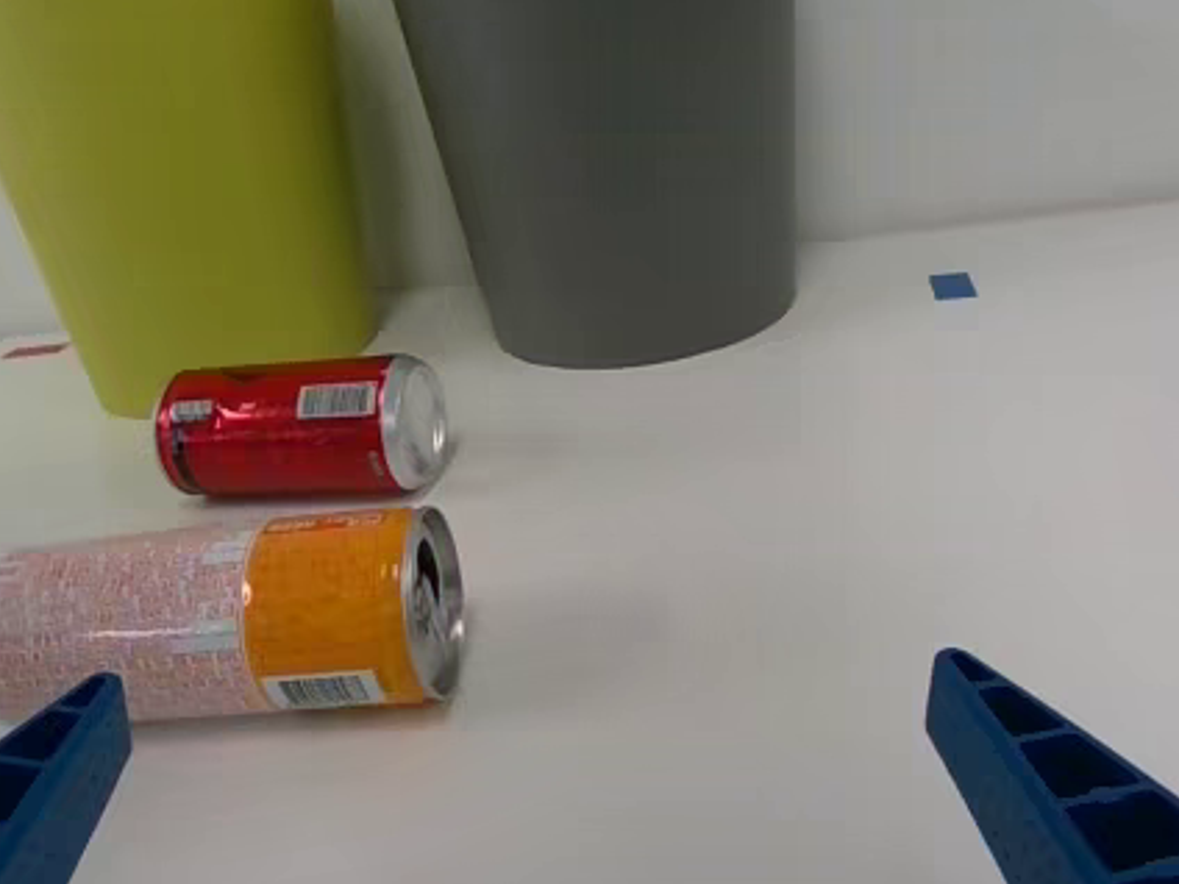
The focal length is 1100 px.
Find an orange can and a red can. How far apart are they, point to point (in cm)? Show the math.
Orange can: at (215, 615), depth: about 28.2 cm
Red can: at (298, 432), depth: about 40.6 cm
Gap across the image: about 4.2 cm
Depth gap = 40.6 - 28.2 = 12.4 cm
Total distance = sqrt(gap across the image^2 + depth gap^2) = sqrt(4.2^2 + 12.4^2) = 13.1 cm
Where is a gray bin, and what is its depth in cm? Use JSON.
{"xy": [607, 87], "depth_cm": 45.1}
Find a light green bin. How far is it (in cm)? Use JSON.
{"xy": [162, 154], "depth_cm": 49.2}
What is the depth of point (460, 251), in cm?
67.3
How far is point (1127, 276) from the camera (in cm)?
50.3
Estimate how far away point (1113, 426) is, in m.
0.376
